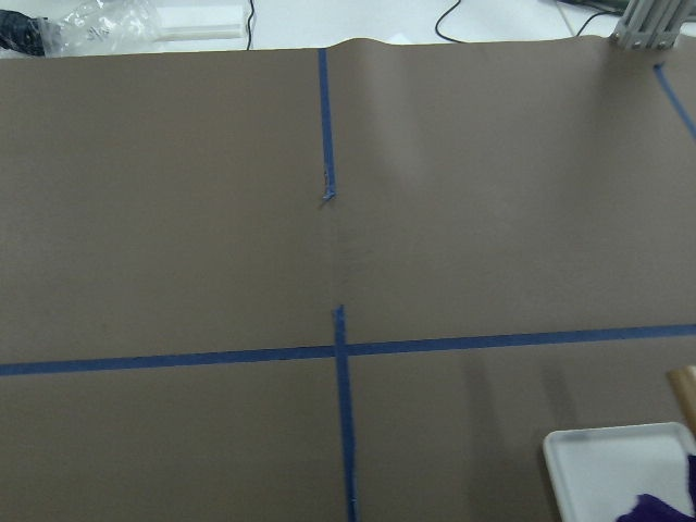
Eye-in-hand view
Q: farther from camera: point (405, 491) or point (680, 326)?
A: It's point (680, 326).
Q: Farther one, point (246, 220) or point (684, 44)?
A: Point (684, 44) is further.
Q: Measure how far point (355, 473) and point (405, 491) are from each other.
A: About 3.7 centimeters apart.
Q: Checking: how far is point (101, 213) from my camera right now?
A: I'd say 48.8 centimeters.
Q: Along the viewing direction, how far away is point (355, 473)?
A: The depth is 36.2 centimeters.
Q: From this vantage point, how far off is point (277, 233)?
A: Estimated at 47.5 centimeters.
